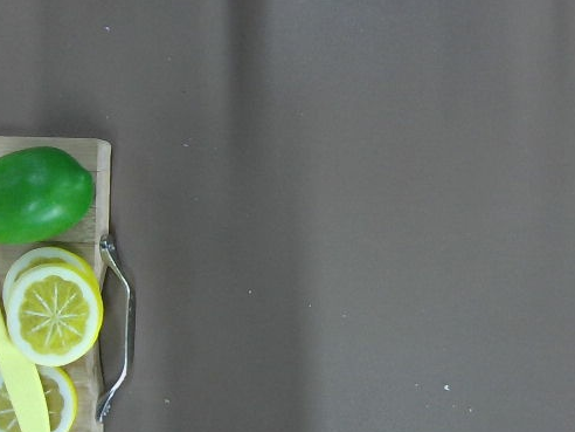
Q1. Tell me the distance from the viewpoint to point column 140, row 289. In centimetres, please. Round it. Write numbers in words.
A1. thirty-six centimetres

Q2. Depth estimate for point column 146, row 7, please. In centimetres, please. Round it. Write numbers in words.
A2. thirty-five centimetres

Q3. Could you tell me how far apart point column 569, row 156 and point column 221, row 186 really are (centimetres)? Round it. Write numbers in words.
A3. twenty-two centimetres

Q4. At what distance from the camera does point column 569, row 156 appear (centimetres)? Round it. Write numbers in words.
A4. thirty-two centimetres

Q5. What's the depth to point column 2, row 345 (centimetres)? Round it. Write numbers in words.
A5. thirty-four centimetres

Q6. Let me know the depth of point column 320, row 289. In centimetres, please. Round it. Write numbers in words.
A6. thirty-four centimetres

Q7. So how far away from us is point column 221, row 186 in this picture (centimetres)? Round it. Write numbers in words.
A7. thirty-five centimetres

